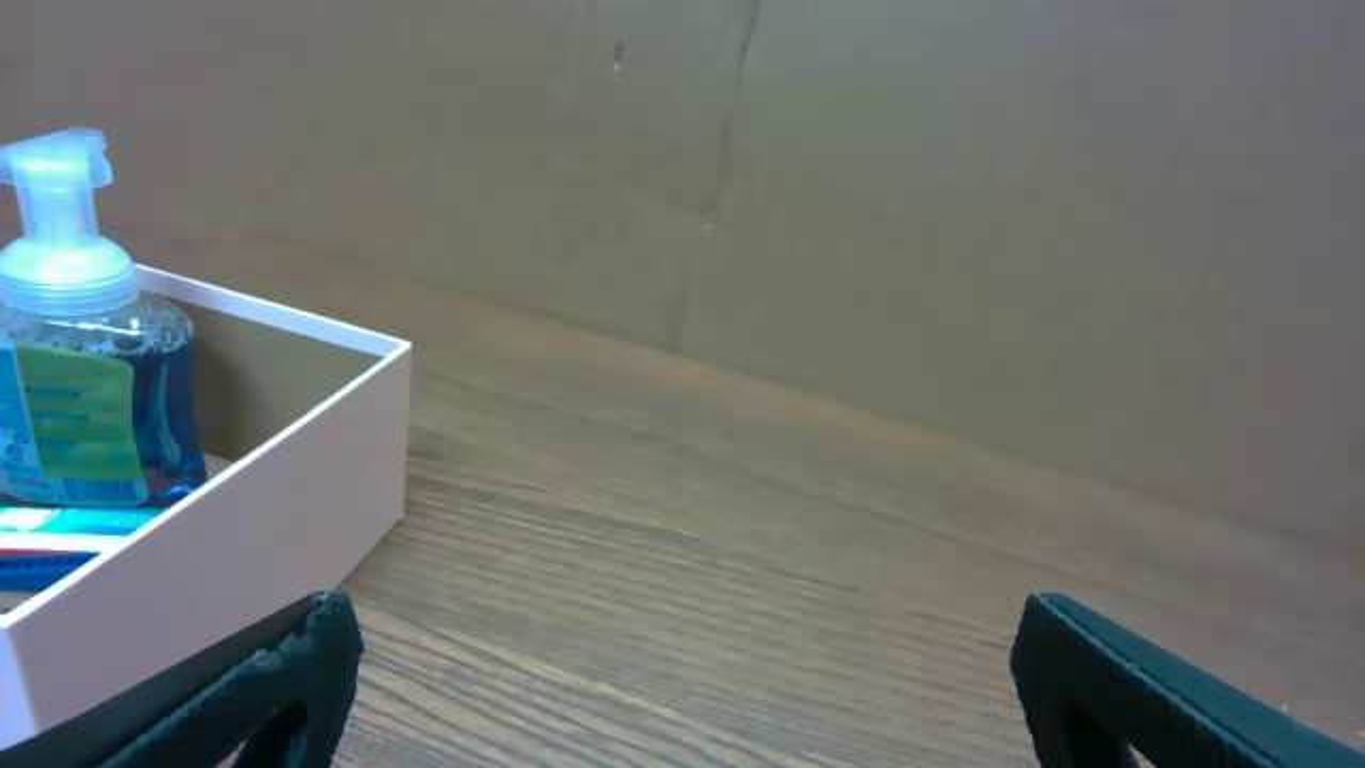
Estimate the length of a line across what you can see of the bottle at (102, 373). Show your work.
True span ~ 15.8 cm
Edges: (102, 133), (102, 504)
Span in pixels = 504 - 133 = 371 px
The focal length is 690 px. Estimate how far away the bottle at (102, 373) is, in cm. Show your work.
Distance from the camera = focal length * true span / span in pixels = 690 * 15.8 / 371 = 29.4 cm
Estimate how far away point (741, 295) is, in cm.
60.8
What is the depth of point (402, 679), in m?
0.29
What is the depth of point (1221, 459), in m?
0.58
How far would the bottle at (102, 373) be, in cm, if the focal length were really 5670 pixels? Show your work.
Distance from the camera = focal length * true span / span in pixels = 5670 * 15.8 / 371 = 241.5 cm
